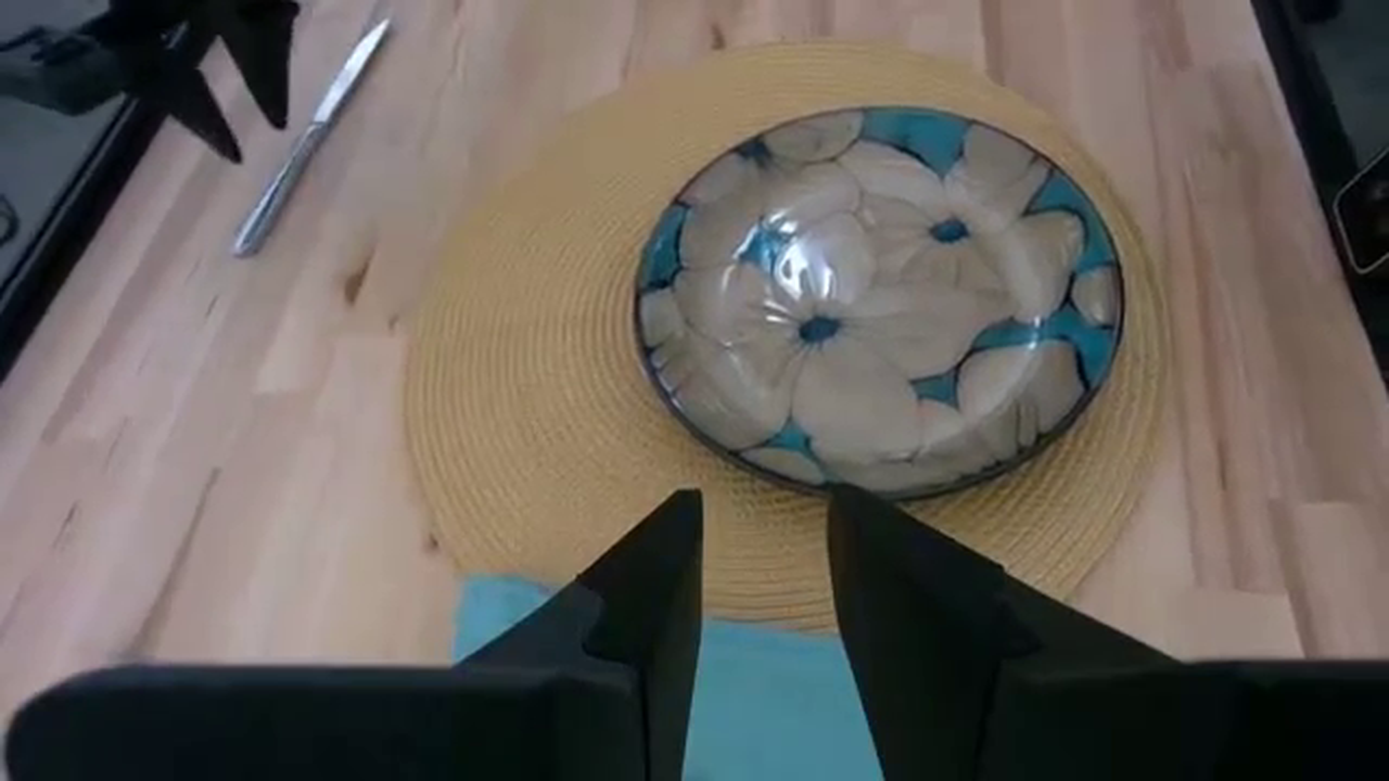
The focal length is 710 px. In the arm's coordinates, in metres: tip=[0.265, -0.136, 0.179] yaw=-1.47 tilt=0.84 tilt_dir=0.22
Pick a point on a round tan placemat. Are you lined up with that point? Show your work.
Round tan placemat: at (552, 447)
Spot straight below the gripper: (791, 664)
Offset right in the image ≈ -0.108 m
Offset up in the image ≈ 0.102 m
Image right, in the arm's axes = (cos(yaw), sin(yaw)) = (cos(-1.47), sin(-1.47)) = (0.101, -0.995)
Image up, in the arm's axes = (-sin(yaw), cos(yaw)) = (0.995, 0.101)
Move = offset right * image right + offset up * image up = -0.108 * (0.101, -0.995) + 0.102 * (0.995, 0.101) = (0.091, 0.118) m
New position = tip + move = (0.265, -0.136) + (0.091, 0.118) = (0.356, -0.018) m
Length of the move = sqrt(0.091^2 + 0.118^2) = 0.149 m
Lined up (within 0.02 m)? 0.149 >= 0.02, so no
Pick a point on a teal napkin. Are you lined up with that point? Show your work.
Teal napkin: at (778, 727)
Spot straight below the gripper: (791, 664)
Offset right in the image ≈ -0.006 m
Offset up in the image ≈ -0.021 m
Image right, in the arm's axes = (cos(yaw), sin(yaw)) = (cos(-1.47), sin(-1.47)) = (0.101, -0.995)
Image up, in the arm's axes = (-sin(yaw), cos(yaw)) = (0.995, 0.101)
Move = offset right * image right + offset up * image up = -0.006 * (0.101, -0.995) + (-0.021) * (0.995, 0.101) = (-0.022, 0.004) m
New position = tip + move = (0.265, -0.136) + (-0.022, 0.004) = (0.243, -0.132) m
Length of the move = sqrt((-0.022)^2 + 0.004^2) = 0.022 m
Lined up (within 0.02 m)? 0.022 >= 0.02, so no
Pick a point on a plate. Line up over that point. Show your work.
Plate: at (880, 306)
Spot straight below the gripper: (791, 664)
Offset right in the image ≈ 0.050 m
Offset up in the image ≈ 0.158 m
Image right, in the arm's axes = (cos(yaw), sin(yaw)) = (cos(-1.47), sin(-1.47)) = (0.101, -0.995)
Image up, in the arm's axes = (-sin(yaw), cos(yaw)) = (0.995, 0.101)
Move = offset right * image right + offset up * image up = 0.050 * (0.101, -0.995) + 0.158 * (0.995, 0.101) = (0.162, -0.034) m
New position = tip + move = (0.265, -0.136) + (0.162, -0.034) = (0.427, -0.170) m
Length of the move = sqrt(0.162^2 + (-0.034)^2) = 0.166 m
Lined up before the move (within 0.02 m)? 0.166 >= 0.02, so no
